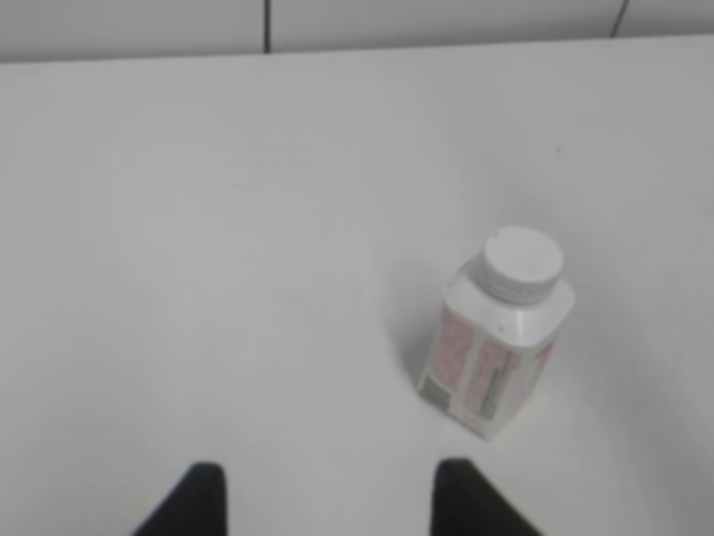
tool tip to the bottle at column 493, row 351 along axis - 212 mm
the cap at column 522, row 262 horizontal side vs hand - right
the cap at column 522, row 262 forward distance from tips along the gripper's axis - 210 mm
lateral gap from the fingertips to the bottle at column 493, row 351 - right by 81 mm
